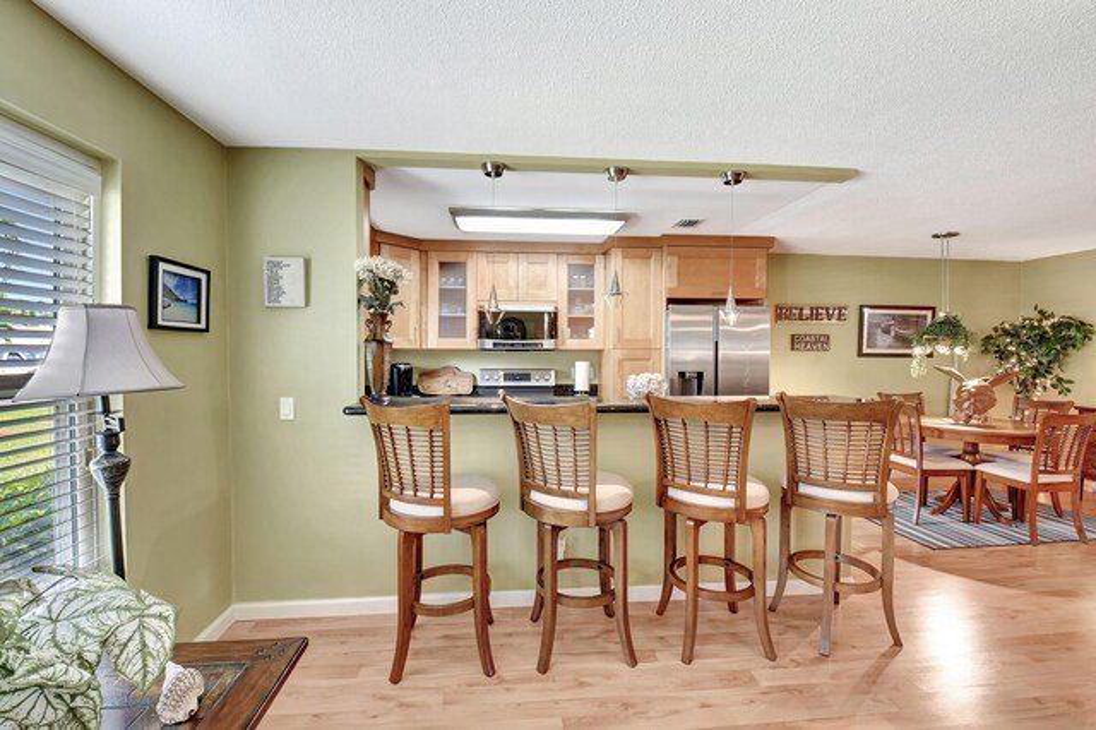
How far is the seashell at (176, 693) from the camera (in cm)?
95.7
